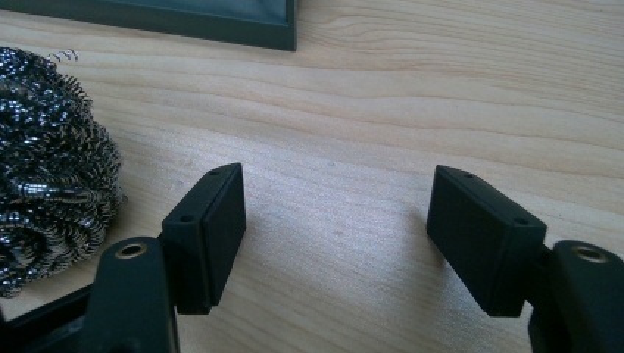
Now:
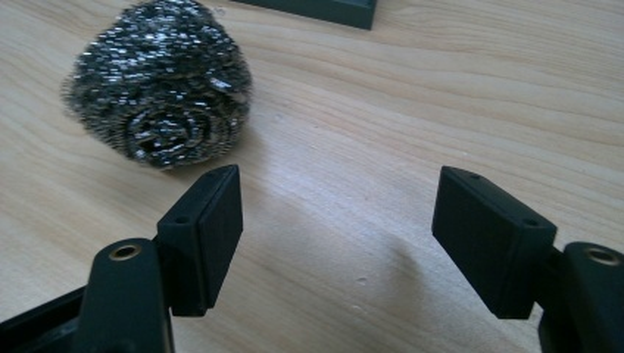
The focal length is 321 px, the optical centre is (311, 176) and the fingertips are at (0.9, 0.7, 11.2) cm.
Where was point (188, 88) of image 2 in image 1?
out of view
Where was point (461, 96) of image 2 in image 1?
[408, 128]
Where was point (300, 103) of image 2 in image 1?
[206, 159]
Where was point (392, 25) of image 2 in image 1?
[321, 43]
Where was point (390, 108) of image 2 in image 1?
[321, 154]
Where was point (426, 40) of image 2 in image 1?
[362, 58]
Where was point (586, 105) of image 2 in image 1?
[553, 124]
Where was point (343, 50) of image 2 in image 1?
[262, 81]
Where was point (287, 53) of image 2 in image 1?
[192, 92]
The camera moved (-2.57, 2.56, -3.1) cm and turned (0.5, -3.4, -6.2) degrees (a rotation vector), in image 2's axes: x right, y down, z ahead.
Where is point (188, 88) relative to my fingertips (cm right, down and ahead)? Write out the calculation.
In image 1: out of view, so can't triangulate
Depth ≈ 10.0 cm
Right of the camera = (x − centre x) × depth ÷ focal length = (188 − 311) × 10.0 ÷ 321 = -3.8 cm
Down from the camera = (y − centre y) × depth ÷ focal length = (88 − 176) × 10.0 ÷ 321 = -2.7 cm
From the fingertips = (right, down, depth) − fingertips = (-3.8, -2.7, 10.0) − (0.9, 0.7, 11.2) = (-4.7, -3.4, -1.2) cm
Between the fingers? no
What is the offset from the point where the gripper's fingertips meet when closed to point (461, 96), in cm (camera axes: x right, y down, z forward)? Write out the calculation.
In image 1: (408, 128)
Lens distortion: small
Without the rotation = (408, 128) rotated by (-0.5, 3.4, 6.2) degrees = (434, 142)
Disparity in y = 142 − 96 = 46 px
Pixels from centre = 142 − 176 = -34 px
Depth = (focal length × move down − pixels from centre × move ahead) ÷ disparity = (321 × 2.56 − (-34) × (-3.1)) ÷ 46 = (821.76 − 105.4) ÷ 46 = 716.36 ÷ 46 = 15.6 cm
Right of the camera = (x − centre x) × depth ÷ focal length = (461 − 311) × 15.6 ÷ 321 = 7.3 cm
Down from the camera = (y − centre y) × depth ÷ focal length = (96 − 176) × 15.6 ÷ 321 = -3.9 cm
From the fingertips = (right, down, depth) − fingertips = (7.3, -3.9, 15.6) − (0.9, 0.7, 11.2) = (6.4, -4.6, 4.4) cm
Between the fingers? no
